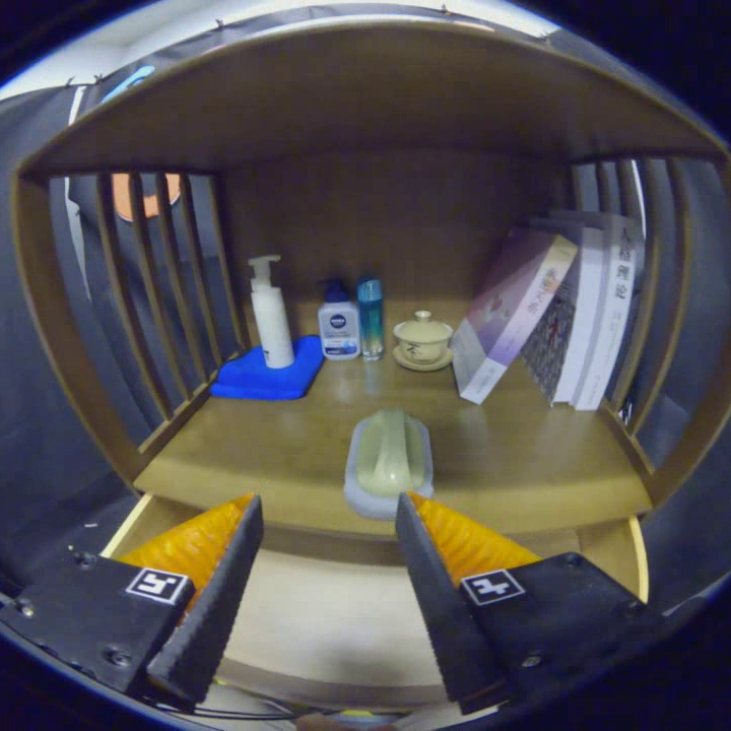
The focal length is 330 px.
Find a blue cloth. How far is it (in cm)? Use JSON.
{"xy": [245, 382], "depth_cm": 43.1}
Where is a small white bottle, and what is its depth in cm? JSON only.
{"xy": [339, 311], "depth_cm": 45.9}
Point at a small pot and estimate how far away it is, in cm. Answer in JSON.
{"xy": [420, 333], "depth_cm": 42.2}
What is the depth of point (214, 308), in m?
0.471
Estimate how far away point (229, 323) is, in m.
0.513
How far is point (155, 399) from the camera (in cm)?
33.6
